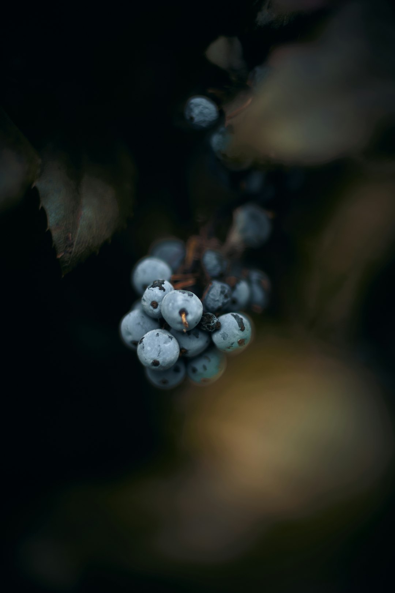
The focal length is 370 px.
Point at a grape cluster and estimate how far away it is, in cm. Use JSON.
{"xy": [200, 284], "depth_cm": 8.7}
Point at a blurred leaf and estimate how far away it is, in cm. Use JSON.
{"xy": [85, 200], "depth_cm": 8.0}
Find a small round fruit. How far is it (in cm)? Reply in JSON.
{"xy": [251, 224], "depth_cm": 9.8}
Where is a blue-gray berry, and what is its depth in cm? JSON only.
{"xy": [181, 310], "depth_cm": 6.8}
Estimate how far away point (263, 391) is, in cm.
13.8
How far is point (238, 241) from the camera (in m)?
0.099
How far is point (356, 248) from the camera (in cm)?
10.9
